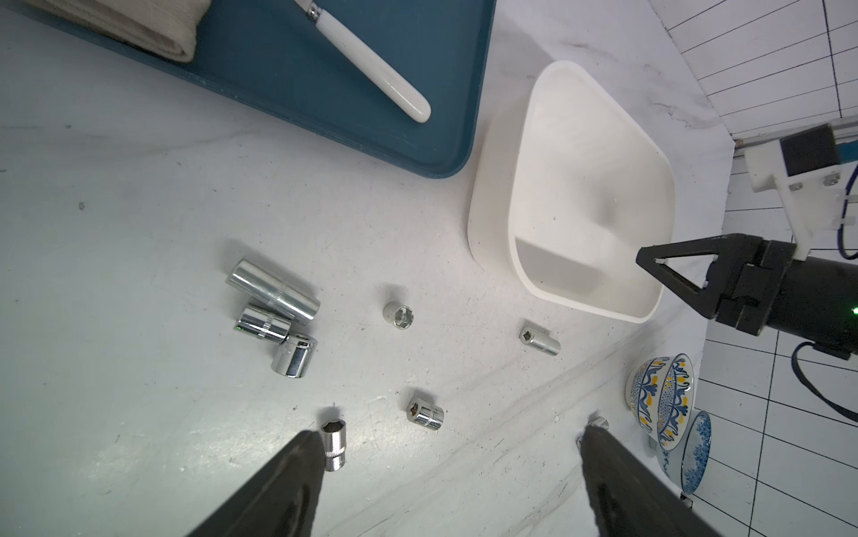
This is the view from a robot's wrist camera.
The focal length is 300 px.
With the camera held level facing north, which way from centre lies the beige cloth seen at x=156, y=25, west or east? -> west
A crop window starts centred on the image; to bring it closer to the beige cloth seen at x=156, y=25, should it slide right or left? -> left
